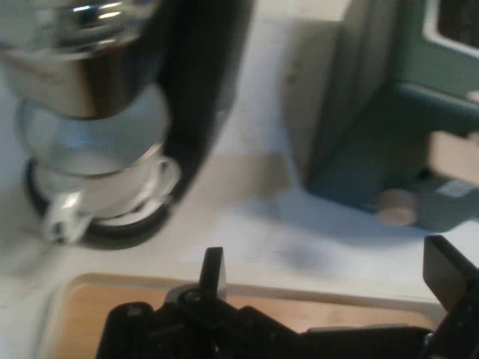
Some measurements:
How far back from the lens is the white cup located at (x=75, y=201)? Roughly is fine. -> 26 centimetres or so.
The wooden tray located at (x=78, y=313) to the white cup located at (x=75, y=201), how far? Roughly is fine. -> Close to 10 centimetres.
